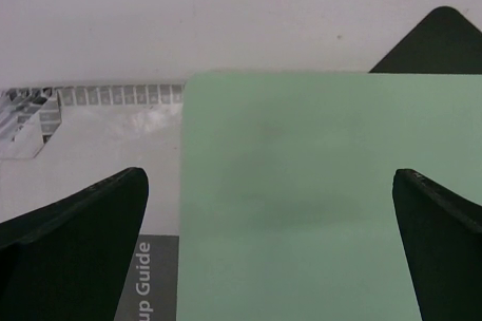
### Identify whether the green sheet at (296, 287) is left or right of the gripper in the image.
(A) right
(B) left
A

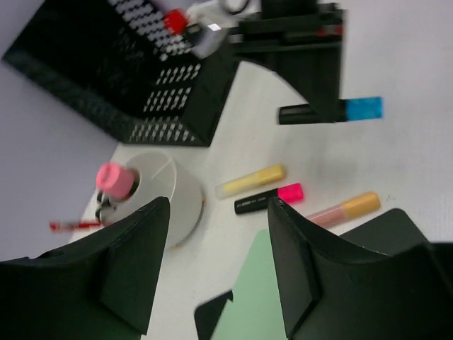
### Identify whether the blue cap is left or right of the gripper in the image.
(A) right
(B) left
A

